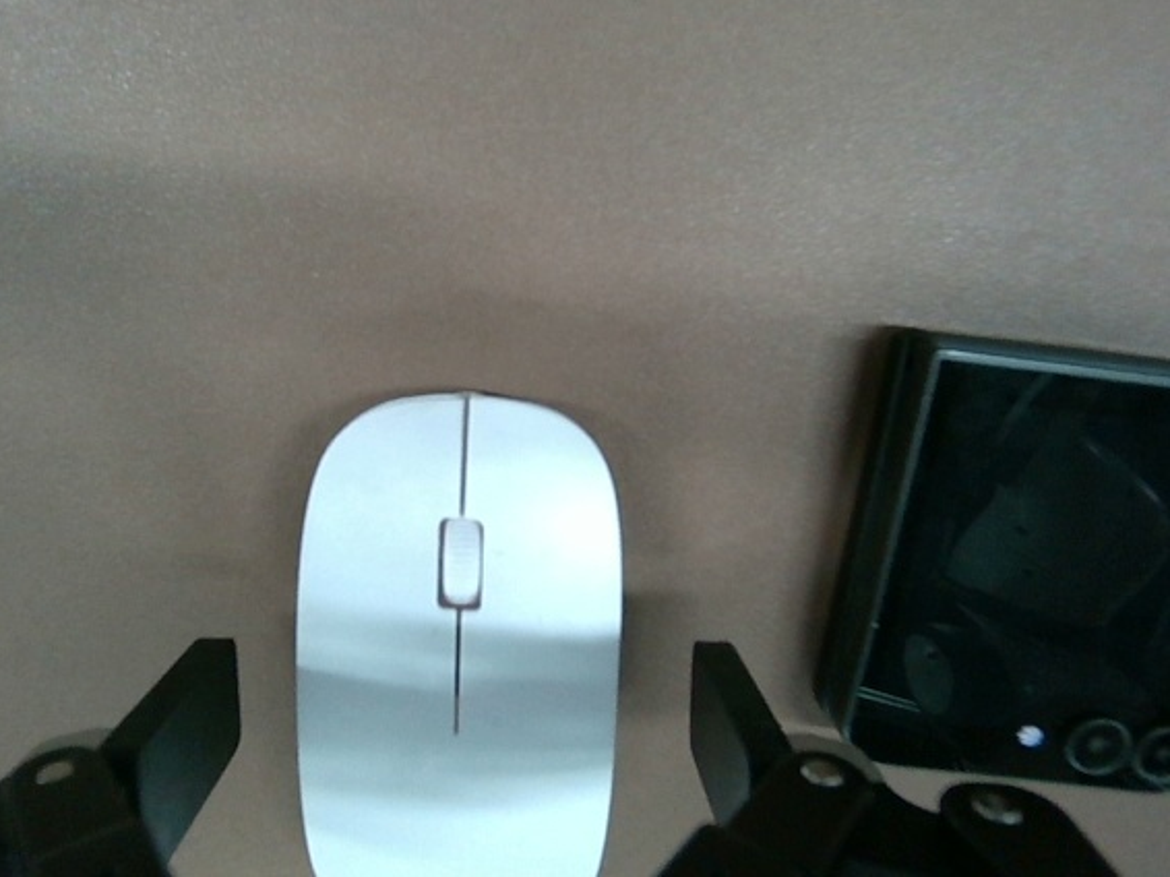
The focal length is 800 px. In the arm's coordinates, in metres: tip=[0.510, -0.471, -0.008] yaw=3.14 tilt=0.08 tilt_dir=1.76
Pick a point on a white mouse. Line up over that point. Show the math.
White mouse: at (459, 648)
Going straight down, the gripper lands at: (464, 692)
Error right in the image ≈ 0.001 m
Error up in the image ≈ 0.022 m
Image right, in the arm's axes = (cos(yaw), sin(yaw)) = (cos(3.14), sin(3.14)) = (-1.000, 0.002)
Image up, in the arm's axes = (-sin(yaw), cos(yaw)) = (-0.002, -1.000)
Move = error right * image right + error up * image up = 0.001 * (-1.000, 0.002) + 0.022 * (-0.002, -1.000) = (-0.001, -0.022) m
Target = tip + move = (0.510, -0.471) + (-0.001, -0.022) = (0.509, -0.493) m
Length of the move = sqrt((-0.001)^2 + (-0.022)^2) = 0.022 m
Already lined up (within 0.02 m)? 0.022 >= 0.02, so no
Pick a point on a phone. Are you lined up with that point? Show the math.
Phone: at (1007, 567)
Going straight down, the gripper lands at: (464, 692)
Error right in the image ≈ 0.100 m
Error up in the image ≈ 0.031 m
Image right, in the arm's axes = (cos(yaw), sin(yaw)) = (cos(3.14), sin(3.14)) = (-1.000, 0.002)
Image up, in the arm's axes = (-sin(yaw), cos(yaw)) = (-0.002, -1.000)
Move = error right * image right + error up * image up = 0.100 * (-1.000, 0.002) + 0.031 * (-0.002, -1.000) = (-0.100, -0.031) m
Target = tip + move = (0.510, -0.471) + (-0.100, -0.031) = (0.410, -0.502) m
Length of the move = sqrt((-0.100)^2 + (-0.031)^2) = 0.105 m
Lined up (within 0.02 m)? 0.105 >= 0.02, so no
